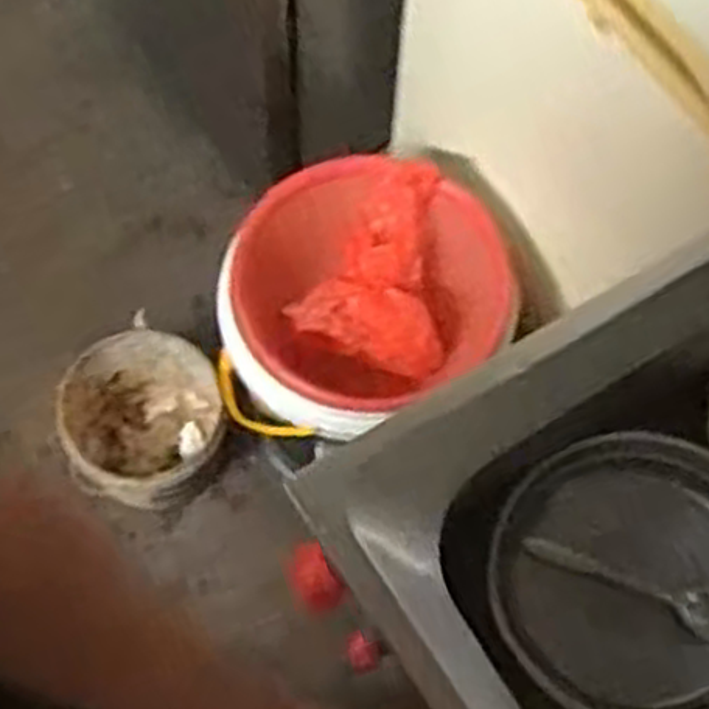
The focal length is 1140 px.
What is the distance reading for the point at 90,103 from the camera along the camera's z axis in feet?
6.430

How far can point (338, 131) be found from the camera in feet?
5.967

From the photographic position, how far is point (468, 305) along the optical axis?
1393 millimetres

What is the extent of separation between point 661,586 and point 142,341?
33.98 inches

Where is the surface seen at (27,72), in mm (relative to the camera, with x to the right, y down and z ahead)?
(-575, -492, 2009)

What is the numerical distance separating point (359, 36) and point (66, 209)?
545mm

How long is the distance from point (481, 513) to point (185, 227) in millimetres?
1104

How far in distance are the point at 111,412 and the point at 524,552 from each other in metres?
0.865

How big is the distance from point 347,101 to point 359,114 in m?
0.032

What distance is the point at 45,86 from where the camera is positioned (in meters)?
1.993

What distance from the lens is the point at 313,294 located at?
129.6 centimetres

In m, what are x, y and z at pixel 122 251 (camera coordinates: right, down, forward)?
(-0.371, -0.164, 1.810)

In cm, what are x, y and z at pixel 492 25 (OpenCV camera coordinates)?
(14.6, -35.3, 128.2)

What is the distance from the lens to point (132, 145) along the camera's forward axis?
191.7 cm

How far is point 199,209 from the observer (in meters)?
1.812

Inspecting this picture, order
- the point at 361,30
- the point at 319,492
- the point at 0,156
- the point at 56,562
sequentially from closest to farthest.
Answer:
1. the point at 56,562
2. the point at 319,492
3. the point at 361,30
4. the point at 0,156

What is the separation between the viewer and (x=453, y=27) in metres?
1.331

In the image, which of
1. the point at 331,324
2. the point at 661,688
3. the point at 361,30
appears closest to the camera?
the point at 661,688

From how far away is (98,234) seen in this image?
1.839 m

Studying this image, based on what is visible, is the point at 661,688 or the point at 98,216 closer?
the point at 661,688

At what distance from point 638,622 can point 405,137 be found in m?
0.815

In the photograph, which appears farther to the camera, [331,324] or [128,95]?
[128,95]

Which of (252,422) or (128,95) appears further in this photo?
(128,95)
